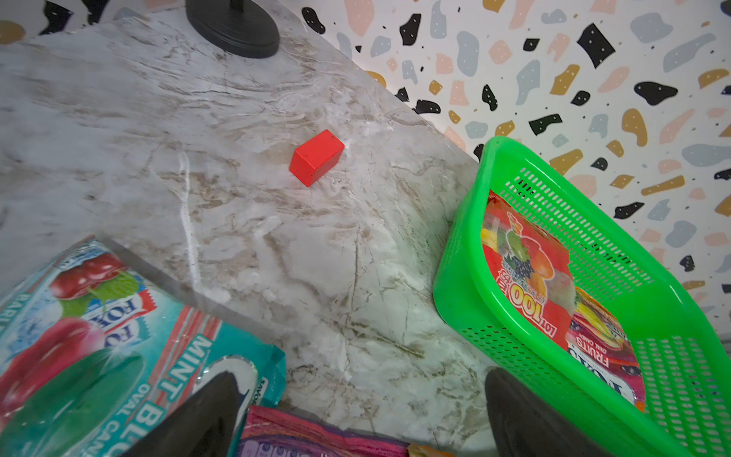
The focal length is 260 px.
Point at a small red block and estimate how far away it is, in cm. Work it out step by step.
Position in the image: (316, 157)
Endpoints: (294, 175), (337, 138)
Apparent span = sqrt((337 - 294)^2 + (175 - 138)^2) = 57 px
True span ≈ 6.2 cm
Depth = focal length * true span / apparent span = 260 * 6.2 / 57 = 28.3 cm
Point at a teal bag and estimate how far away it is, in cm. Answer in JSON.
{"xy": [79, 336], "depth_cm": 13.0}
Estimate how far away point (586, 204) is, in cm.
33.5
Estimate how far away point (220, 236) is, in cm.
21.1
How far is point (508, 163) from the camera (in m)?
0.324
